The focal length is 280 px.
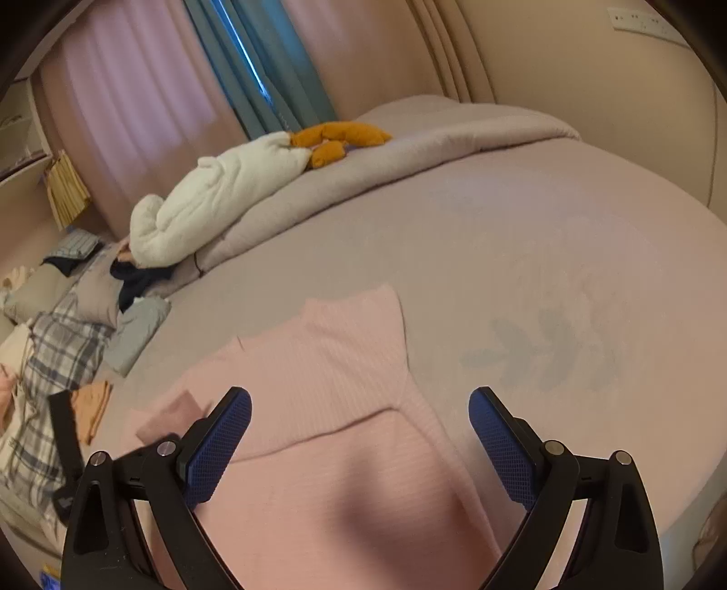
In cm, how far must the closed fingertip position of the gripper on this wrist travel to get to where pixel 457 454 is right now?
8.2

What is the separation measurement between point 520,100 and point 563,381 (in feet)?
4.459

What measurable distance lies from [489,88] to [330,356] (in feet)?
4.762

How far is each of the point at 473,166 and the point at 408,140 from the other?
13.3 cm

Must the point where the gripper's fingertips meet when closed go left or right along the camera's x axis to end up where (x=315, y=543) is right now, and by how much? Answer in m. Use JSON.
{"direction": "left", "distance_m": 0.033}

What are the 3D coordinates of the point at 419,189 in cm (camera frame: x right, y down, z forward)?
(9.2, -20.5, 43.2)

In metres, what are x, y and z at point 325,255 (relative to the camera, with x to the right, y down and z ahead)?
(-0.055, -0.080, 0.387)

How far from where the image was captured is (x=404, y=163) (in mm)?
466

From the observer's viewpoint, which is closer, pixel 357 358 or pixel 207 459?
pixel 207 459

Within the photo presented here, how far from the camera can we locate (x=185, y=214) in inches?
17.55

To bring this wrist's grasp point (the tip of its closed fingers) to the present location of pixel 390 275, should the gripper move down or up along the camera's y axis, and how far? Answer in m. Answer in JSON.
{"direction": "up", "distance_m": 0.077}

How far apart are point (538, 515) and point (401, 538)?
0.125m

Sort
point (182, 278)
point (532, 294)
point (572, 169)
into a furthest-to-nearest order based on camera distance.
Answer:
point (182, 278) > point (572, 169) > point (532, 294)

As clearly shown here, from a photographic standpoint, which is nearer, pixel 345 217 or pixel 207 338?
pixel 207 338

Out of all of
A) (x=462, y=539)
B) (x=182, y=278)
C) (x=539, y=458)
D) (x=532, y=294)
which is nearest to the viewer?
(x=539, y=458)

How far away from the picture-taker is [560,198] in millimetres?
288

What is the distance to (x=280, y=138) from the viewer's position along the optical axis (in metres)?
0.538

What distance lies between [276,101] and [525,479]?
1.215 meters

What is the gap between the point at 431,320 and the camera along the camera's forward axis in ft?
0.786

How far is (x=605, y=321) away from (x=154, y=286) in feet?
2.621

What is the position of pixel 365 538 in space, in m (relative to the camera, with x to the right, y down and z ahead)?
(0.000, 0.141, 0.133)

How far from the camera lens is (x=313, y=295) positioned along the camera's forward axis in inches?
13.04

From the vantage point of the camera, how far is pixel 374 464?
16.8 centimetres

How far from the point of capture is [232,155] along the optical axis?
498 millimetres

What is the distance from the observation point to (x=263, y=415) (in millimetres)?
224

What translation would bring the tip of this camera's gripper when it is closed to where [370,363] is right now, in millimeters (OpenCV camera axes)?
(4, 5, 98)
